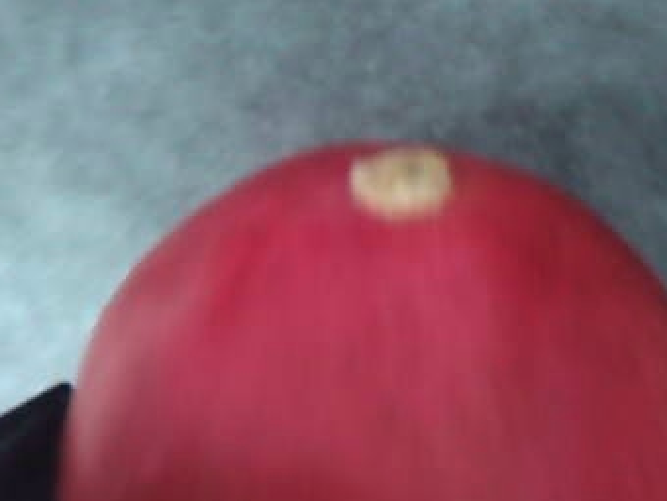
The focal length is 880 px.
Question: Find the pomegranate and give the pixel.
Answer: 393,417

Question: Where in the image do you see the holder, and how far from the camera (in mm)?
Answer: Can't see any holder.

